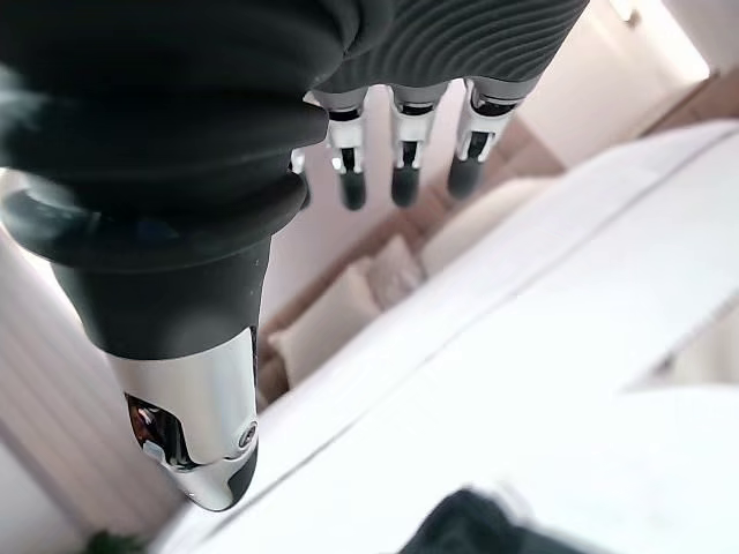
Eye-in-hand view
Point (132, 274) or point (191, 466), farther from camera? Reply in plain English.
Point (191, 466), by depth.
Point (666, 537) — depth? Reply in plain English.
Its depth is about 16.9cm.
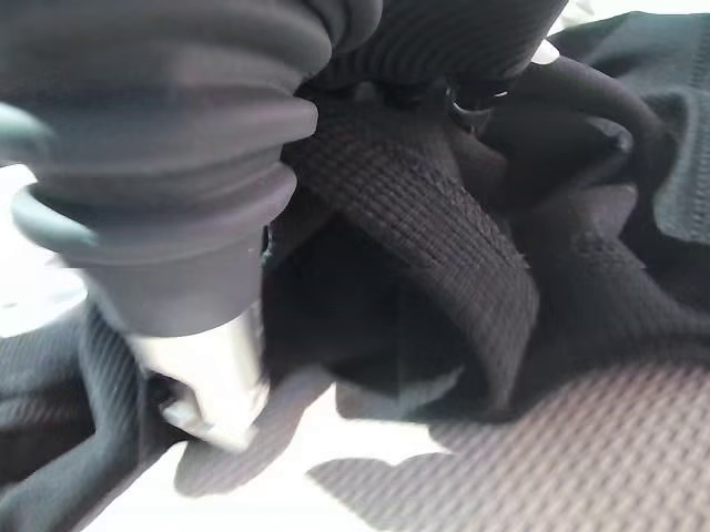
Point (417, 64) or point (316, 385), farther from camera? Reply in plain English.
Point (316, 385), by depth.
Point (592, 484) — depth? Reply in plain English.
Its depth is about 8.3cm.
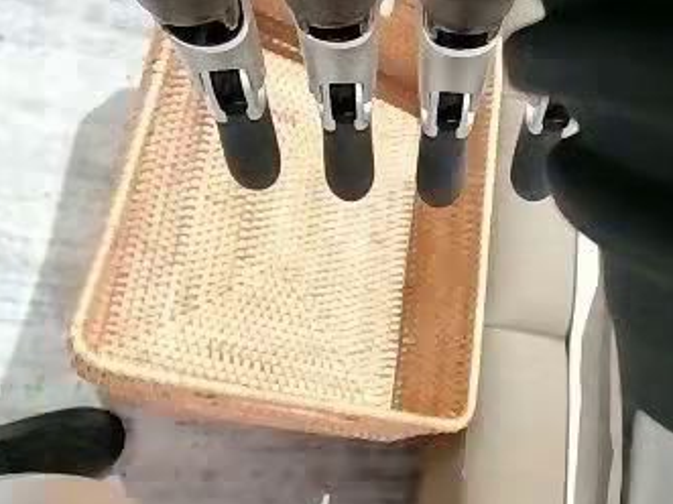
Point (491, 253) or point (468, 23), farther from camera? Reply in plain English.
Point (491, 253), by depth.
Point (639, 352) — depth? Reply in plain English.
Its depth is about 6.7cm.
